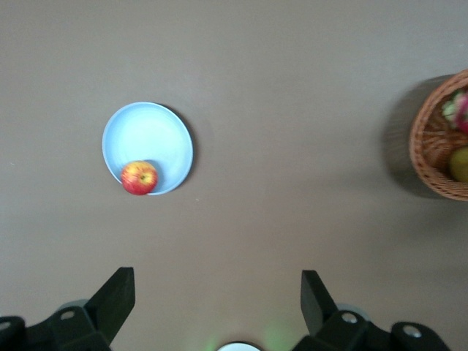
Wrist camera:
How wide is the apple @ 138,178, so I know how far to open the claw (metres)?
0.074 metres.
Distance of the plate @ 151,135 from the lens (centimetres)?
61.6 centimetres.
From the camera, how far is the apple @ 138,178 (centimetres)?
58.6 centimetres.
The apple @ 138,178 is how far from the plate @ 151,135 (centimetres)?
9.9 centimetres.
